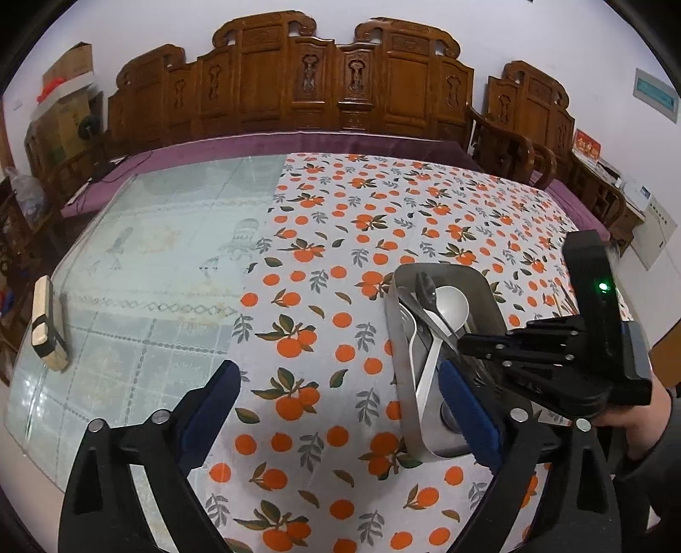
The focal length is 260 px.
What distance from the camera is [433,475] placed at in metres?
0.19

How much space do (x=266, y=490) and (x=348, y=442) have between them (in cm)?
9.1

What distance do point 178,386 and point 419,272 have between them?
12.08 inches

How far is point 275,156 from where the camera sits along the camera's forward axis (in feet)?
1.94

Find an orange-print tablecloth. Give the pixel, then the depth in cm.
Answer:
(340, 272), 34.8 cm

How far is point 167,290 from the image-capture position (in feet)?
1.05

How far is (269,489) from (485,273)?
0.40 metres

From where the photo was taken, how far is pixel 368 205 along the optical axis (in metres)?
0.46

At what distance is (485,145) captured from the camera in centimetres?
88.9

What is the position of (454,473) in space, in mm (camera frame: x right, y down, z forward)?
(112, 180, 191)

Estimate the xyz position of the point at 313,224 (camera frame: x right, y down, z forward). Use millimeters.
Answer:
(-43, -105, 411)

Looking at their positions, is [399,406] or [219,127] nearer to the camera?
[399,406]

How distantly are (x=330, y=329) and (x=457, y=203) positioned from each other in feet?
1.31

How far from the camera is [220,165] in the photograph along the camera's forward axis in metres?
0.57

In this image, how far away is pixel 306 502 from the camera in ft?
0.57

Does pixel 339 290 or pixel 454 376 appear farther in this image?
pixel 339 290

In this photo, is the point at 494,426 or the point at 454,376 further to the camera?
the point at 454,376

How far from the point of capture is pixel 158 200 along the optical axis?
473 mm
